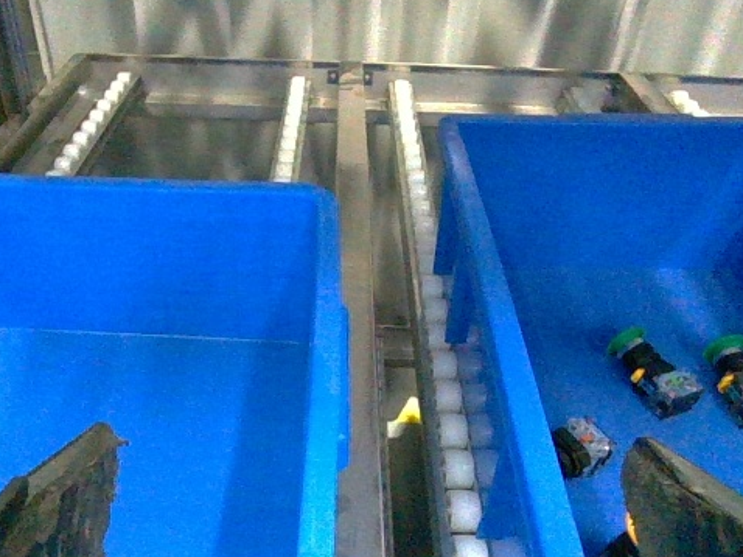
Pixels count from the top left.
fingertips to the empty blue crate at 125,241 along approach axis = 38.3 cm.
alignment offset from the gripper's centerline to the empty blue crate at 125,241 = 15.5 cm to the left / 13.1 cm down.
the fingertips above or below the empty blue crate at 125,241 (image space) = Below.
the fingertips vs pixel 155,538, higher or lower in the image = Higher.
